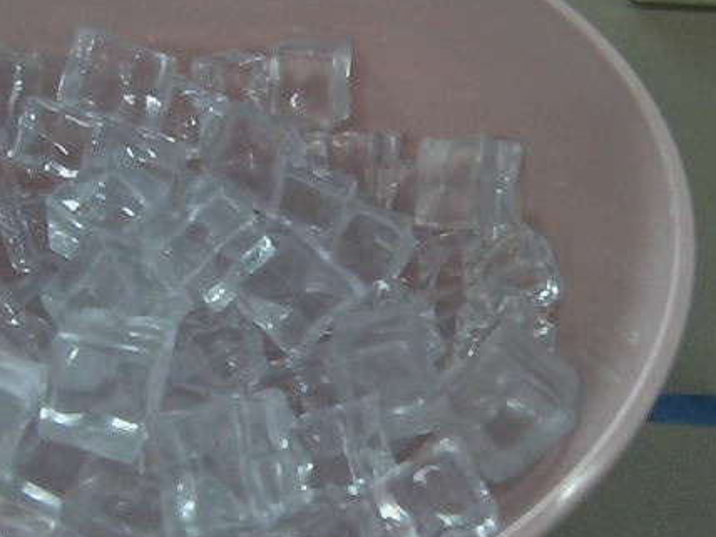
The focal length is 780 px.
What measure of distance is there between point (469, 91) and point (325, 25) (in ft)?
0.158

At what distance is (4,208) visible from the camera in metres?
0.198

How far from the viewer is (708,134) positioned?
0.319 m

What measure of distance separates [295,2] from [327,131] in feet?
0.129

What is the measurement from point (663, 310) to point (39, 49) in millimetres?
176

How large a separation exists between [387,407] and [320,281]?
0.119 feet

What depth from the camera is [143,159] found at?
0.200 m

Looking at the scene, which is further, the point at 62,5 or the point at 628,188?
the point at 62,5

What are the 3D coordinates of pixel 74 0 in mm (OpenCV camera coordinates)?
(-80, -75, 218)

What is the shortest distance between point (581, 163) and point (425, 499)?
0.095 meters

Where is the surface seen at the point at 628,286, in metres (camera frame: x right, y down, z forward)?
(0.057, 0.004, 0.169)

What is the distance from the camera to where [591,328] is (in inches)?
6.92

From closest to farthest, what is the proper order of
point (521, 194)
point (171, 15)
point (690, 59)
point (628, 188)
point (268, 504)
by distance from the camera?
1. point (268, 504)
2. point (628, 188)
3. point (521, 194)
4. point (171, 15)
5. point (690, 59)

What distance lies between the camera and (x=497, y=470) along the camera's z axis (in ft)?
0.526

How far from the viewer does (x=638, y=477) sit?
22.3 cm

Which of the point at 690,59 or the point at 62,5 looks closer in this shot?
the point at 62,5

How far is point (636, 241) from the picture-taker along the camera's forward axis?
0.174 metres

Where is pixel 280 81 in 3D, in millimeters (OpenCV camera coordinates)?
(-23, -55, 229)

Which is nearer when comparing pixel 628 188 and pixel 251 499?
pixel 251 499

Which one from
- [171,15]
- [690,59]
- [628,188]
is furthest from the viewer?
[690,59]

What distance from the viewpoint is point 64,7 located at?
0.711 ft

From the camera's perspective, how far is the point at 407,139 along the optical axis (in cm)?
23.3

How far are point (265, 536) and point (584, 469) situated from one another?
0.063m
